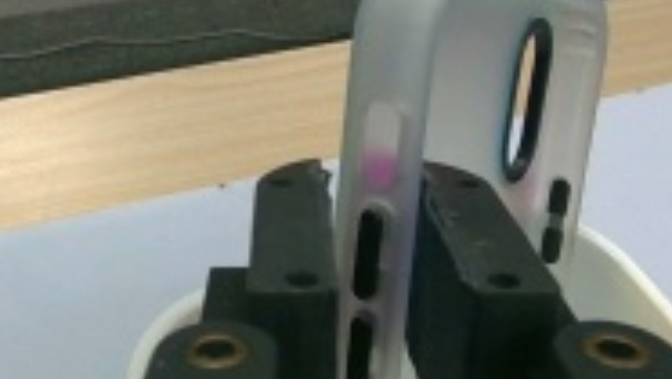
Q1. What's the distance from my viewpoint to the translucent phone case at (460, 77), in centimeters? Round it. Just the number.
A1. 13

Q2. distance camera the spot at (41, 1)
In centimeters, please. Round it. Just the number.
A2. 155

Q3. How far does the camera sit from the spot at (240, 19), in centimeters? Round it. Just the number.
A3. 158

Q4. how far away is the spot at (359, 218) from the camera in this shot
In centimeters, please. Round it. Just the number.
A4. 10

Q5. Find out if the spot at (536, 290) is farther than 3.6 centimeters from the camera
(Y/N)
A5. Y

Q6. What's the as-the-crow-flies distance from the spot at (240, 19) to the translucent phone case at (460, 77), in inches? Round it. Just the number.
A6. 59

